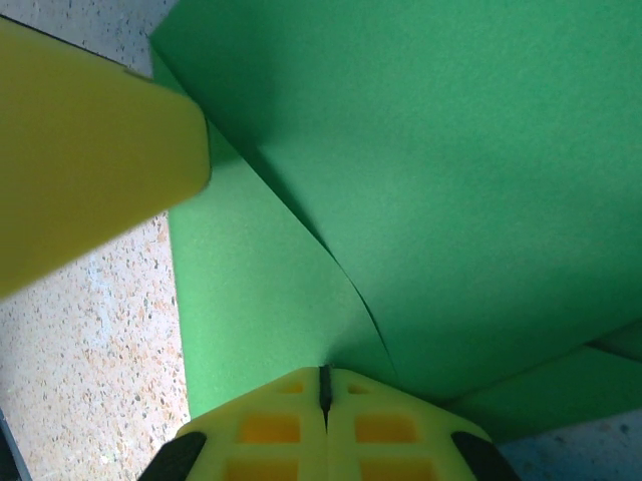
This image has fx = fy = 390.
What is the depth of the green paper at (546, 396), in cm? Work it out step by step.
Actual span ~ 1.1 cm
Opposite edges: (539, 366), (554, 427)
Span in the image = sqrt((554 - 539)**2 + (427 - 366)**2) = 63 px
Depth = focal length * actual span / span in the image = 390 * 1.1 / 63 = 6.8 cm
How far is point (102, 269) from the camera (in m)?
0.18
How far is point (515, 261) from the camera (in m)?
0.07
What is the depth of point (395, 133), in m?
0.08
